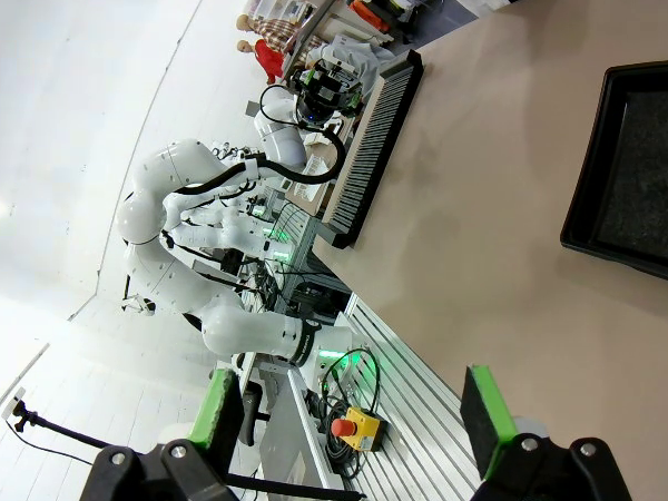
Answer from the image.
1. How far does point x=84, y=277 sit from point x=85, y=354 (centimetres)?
approx. 157.3 centimetres
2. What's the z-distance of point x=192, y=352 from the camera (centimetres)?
approx. 498.0 centimetres
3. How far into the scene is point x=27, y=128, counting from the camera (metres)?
approx. 4.013 metres
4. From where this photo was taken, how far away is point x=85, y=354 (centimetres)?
approx. 366.5 centimetres
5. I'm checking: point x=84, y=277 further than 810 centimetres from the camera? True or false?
false
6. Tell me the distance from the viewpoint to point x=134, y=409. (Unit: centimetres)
approx. 332.7 centimetres
